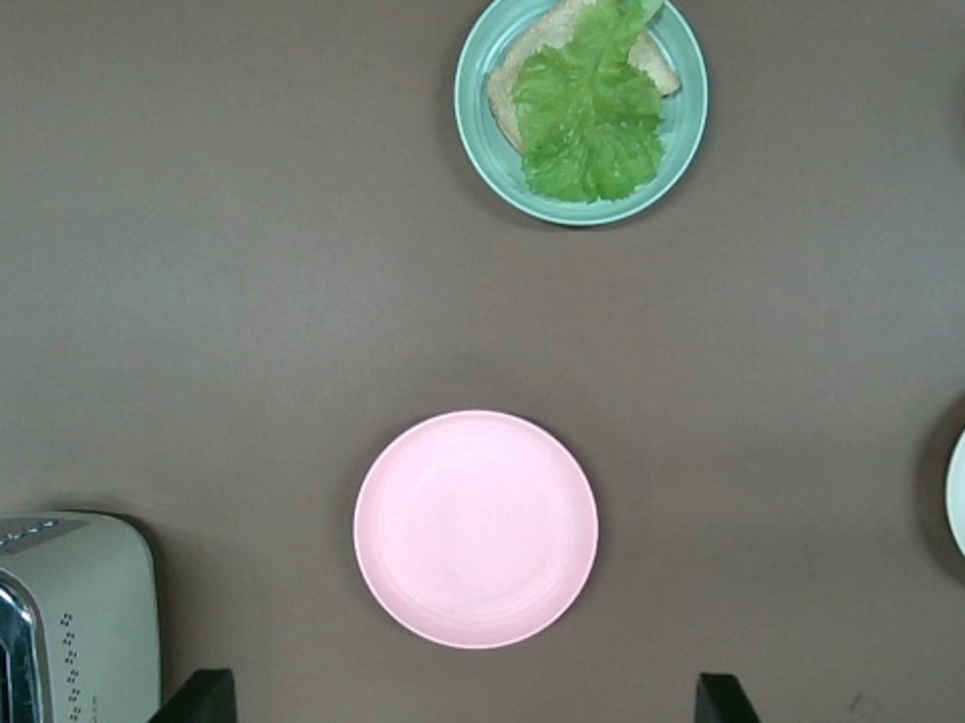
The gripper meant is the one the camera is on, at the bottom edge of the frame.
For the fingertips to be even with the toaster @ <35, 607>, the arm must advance 323 millimetres.
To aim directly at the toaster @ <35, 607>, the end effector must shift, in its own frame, down.
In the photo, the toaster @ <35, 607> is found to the left of the gripper.
